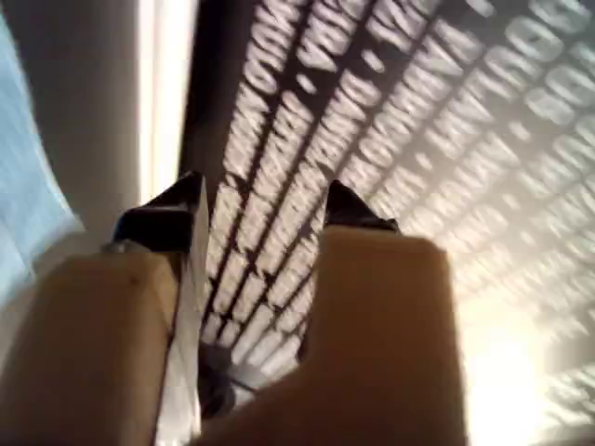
Could you estimate how far the surface at <484, 28> is from the camera (cm)? Round it. Answer in JSON.
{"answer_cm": 32}

Who's closer to the camera, the surface at <426, 22> or the surface at <276, 35>? Answer in JSON.
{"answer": "surface at <426, 22>"}

the depth at the surface at <452, 75> (cm)? Round it. Answer in JSON.
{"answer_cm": 36}

checking depth order, the surface at <517, 67> or the surface at <231, 17> nearer the camera? Answer in JSON.
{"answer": "surface at <517, 67>"}

how far away is the surface at <479, 50> from the camera in this shot
Measure in cm. Round it. Answer in JSON.
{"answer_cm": 33}

